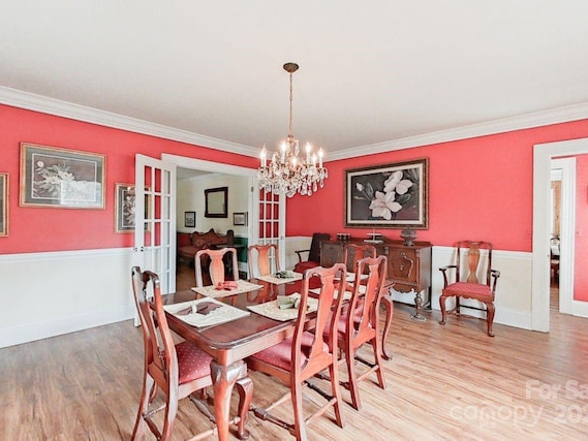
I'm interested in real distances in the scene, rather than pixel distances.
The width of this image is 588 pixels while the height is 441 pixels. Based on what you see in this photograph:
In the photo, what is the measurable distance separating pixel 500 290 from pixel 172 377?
3742mm

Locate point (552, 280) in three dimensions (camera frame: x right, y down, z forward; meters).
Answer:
(4.57, 1.06, 5.25)

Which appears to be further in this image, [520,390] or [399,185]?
[399,185]

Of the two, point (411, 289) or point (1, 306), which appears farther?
point (411, 289)

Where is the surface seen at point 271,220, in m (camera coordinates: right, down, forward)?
(-0.39, 0.00, 5.32)

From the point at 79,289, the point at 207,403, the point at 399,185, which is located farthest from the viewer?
the point at 399,185

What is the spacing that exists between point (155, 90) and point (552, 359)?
432 centimetres

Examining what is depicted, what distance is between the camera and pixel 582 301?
12.7ft

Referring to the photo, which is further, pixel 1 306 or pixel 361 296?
pixel 1 306

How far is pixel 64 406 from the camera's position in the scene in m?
2.06

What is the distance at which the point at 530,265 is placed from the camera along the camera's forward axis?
338 centimetres

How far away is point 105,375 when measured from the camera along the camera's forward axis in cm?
244

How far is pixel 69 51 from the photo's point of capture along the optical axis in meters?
2.20

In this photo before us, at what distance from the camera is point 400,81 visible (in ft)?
8.39

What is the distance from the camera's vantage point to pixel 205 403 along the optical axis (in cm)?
205

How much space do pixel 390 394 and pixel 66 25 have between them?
3231 mm

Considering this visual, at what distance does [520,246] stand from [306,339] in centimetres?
299

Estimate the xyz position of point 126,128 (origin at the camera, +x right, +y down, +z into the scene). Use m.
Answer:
(-2.00, -1.10, 3.70)

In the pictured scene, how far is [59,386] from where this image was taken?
2.29m

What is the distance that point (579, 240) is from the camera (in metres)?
3.97

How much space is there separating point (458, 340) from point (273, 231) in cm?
324

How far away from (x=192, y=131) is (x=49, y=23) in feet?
7.53

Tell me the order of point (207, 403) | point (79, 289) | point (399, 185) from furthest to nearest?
point (399, 185) → point (79, 289) → point (207, 403)
